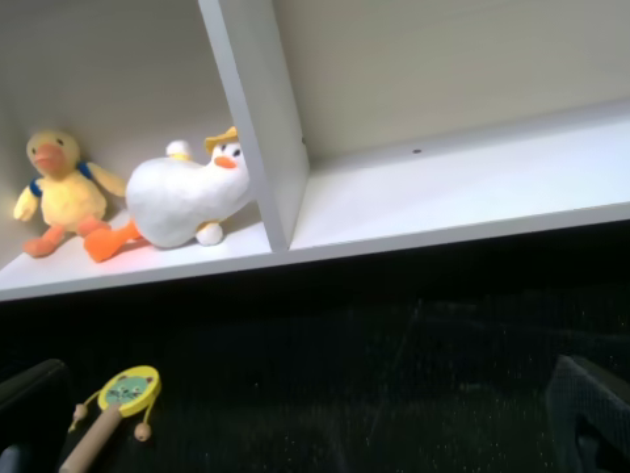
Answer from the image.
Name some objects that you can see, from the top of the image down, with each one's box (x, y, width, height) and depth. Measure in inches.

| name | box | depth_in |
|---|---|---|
| white duck plush toy | [85, 127, 166, 134] | 13.6 |
| yellow duck plush toy | [13, 130, 113, 128] | 17.7 |
| yellow rattle drum | [60, 365, 101, 108] | 13.4 |

